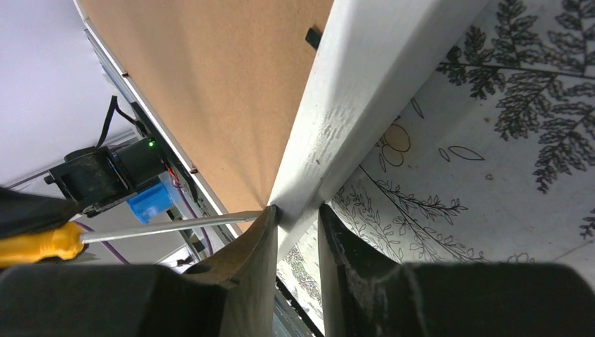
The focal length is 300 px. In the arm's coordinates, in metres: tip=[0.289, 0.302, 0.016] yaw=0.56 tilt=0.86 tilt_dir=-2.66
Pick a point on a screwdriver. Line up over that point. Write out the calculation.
Screwdriver: at (25, 248)
Spot straight below the gripper: (321, 193)
Offset right in the image ≈ -0.068 m
Offset up in the image ≈ -0.003 m
Image right, in the arm's axes = (cos(yaw), sin(yaw)) = (cos(0.56), sin(0.56)) = (0.847, 0.531)
Image up, in the arm's axes = (-sin(yaw), cos(yaw)) = (-0.531, 0.847)
Move = offset right · image right + offset up · image up = -0.068 · (0.847, 0.531) + (-0.003) · (-0.531, 0.847) = (-0.056, -0.039) m
Target = tip + move = (0.289, 0.302) + (-0.056, -0.039) = (0.233, 0.263) m
Length of the move = √((-0.056)² + (-0.039)²) = 0.068 m
Lined up before the move (within 0.02 m)? 0.068 ≥ 0.02, so no
